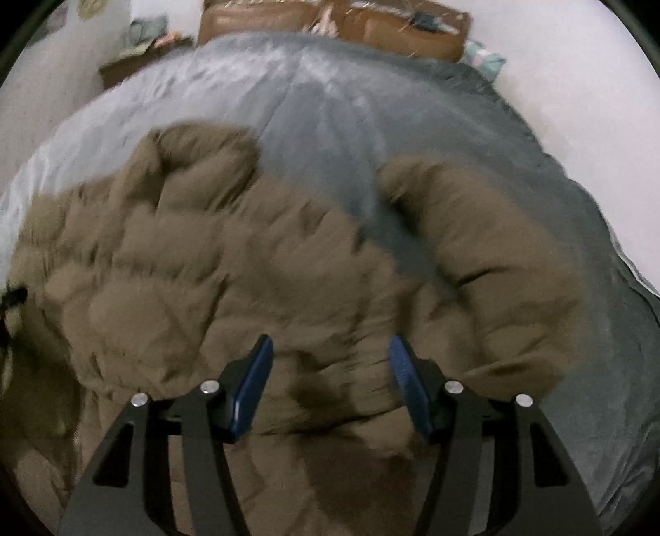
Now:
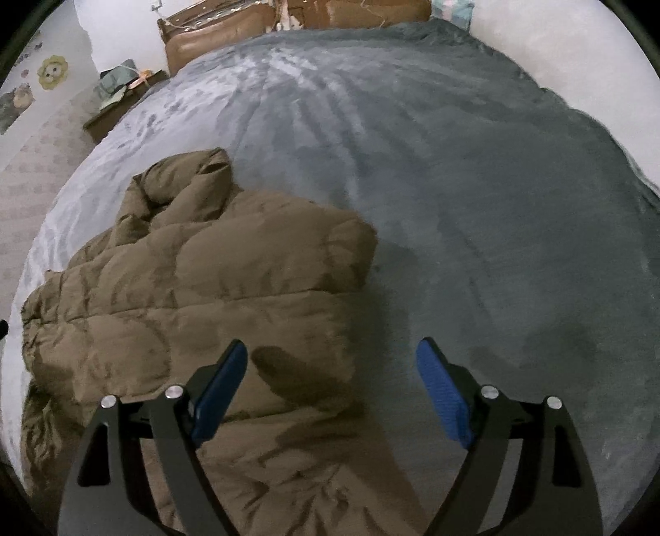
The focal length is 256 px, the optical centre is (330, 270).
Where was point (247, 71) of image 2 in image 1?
[277, 62]
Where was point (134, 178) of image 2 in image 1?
[151, 134]
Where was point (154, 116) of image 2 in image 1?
[174, 77]
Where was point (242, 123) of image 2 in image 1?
[266, 111]
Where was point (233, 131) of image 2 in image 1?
[256, 115]
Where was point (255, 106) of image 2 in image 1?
[281, 97]
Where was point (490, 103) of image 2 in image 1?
[498, 157]
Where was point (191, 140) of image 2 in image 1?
[211, 112]
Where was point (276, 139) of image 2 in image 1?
[299, 137]
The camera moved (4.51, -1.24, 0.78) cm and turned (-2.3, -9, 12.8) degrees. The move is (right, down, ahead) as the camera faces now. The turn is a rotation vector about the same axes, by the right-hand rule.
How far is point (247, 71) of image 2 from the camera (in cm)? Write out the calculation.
Same point in image 1: (277, 62)
Lens distortion: too large to triangulate
Depth ≈ 66.9 cm
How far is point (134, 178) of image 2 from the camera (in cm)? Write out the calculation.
Same point in image 1: (151, 134)
Lens distortion: too large to triangulate
Depth ≈ 27.8 cm
